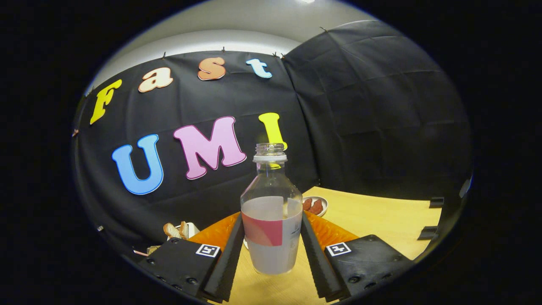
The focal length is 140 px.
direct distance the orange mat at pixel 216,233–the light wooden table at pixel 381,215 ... 60.5 cm
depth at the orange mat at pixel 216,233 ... 9.2 cm
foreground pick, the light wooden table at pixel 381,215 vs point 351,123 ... The light wooden table at pixel 381,215
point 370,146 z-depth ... 79.9 cm
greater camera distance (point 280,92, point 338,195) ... Point 280,92
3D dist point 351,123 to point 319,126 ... 27.8 cm
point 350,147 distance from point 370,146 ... 16.0 cm
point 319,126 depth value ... 106.4 cm
